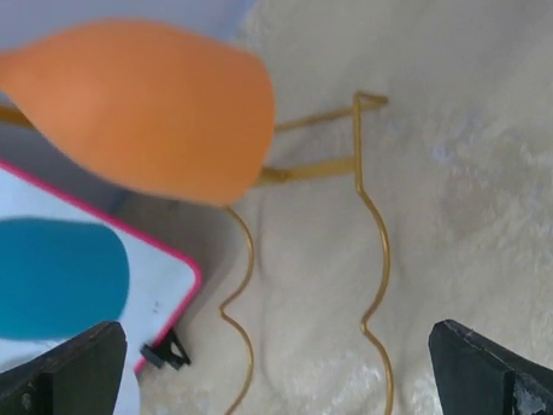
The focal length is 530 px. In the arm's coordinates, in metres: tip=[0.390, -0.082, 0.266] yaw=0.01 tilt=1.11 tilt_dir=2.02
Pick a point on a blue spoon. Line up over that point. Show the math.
Blue spoon: at (25, 279)
Where the gripper would land: (534, 311)
Gap right in the picture ~ -0.205 m
Gap up in the picture ~ 0.020 m
Picture right, in the arm's axes = (cos(yaw), sin(yaw)) = (cos(0.01), sin(0.01)) = (1.000, 0.010)
Picture up, in the arm's axes = (-sin(yaw), cos(yaw)) = (-0.010, 1.000)
Move = gap right * picture right + gap up * picture up = -0.205 * (1.000, 0.010) + 0.020 * (-0.010, 1.000) = (-0.205, 0.018) m
Target = tip + move = (0.390, -0.082) + (-0.205, 0.018) = (0.185, -0.064) m
Length of the move = sqrt((-0.205)**2 + 0.018**2) = 0.206 m
Already lined up (within 0.02 m)? 0.206 >= 0.02, so no
